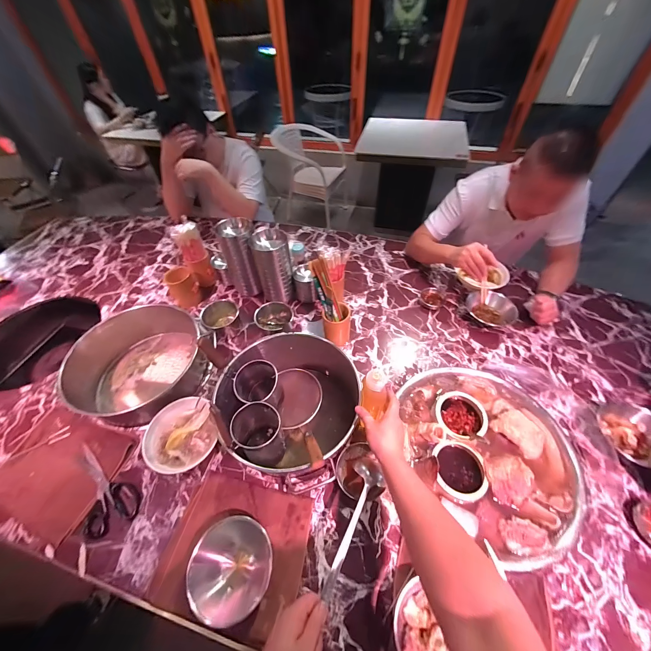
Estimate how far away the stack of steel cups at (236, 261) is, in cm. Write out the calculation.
Endpoints: (233, 217), (243, 296)
Actual size ≈ 27.4 cm
Size in the image = √((243 − 233)² + (296 − 217)²) = 80 px
Focal length ≈ 280 px
Distance = focal length × actual size ÷ size in the image = 280 × 27.4 ÷ 80 = 95.9 cm
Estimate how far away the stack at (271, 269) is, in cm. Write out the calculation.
Endpoints: (267, 226), (278, 302)
Actual size ≈ 25.7 cm
Size in the image = √((278 − 267)² + (302 − 226)²) = 77 px
Distance = focal length × actual size ÷ size in the image = 280 × 25.7 ÷ 77 = 93.5 cm
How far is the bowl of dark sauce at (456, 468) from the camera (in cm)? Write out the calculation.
Endpoints: (460, 443), (461, 504)
Actual size ≈ 14.3 cm
Size in the image = √((461 − 460)² + (504 − 443)²) = 61 px
Distance = focal length × actual size ÷ size in the image = 280 × 14.3 ÷ 61 = 65.6 cm
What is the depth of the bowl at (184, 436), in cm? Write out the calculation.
Endpoints: (179, 399), (179, 474)
Actual size ≈ 18.4 cm
Size in the image = 474 − 399 = 75 px
Distance = focal length × actual size ÷ size in the image = 280 × 18.4 ÷ 75 = 68.7 cm
